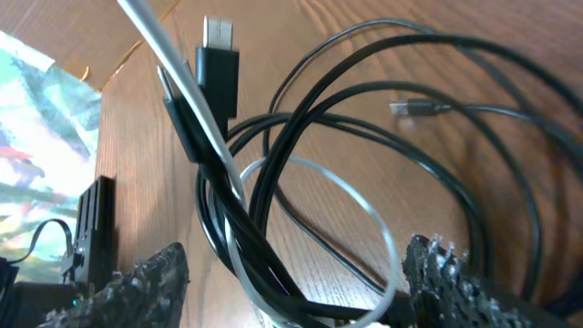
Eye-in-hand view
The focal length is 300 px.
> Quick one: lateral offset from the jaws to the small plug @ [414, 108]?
Right: 3.8 in
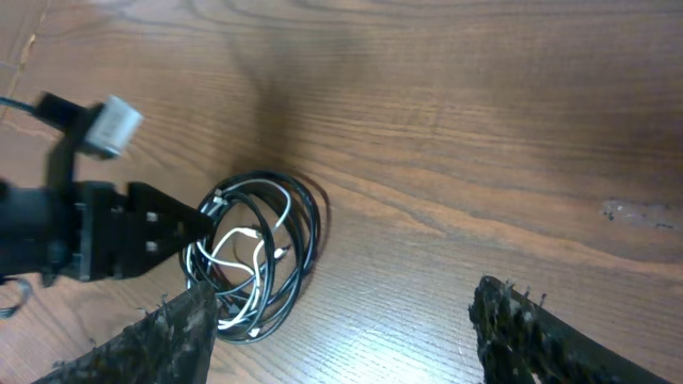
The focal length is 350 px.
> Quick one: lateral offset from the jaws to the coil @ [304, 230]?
Left: 1.3 in
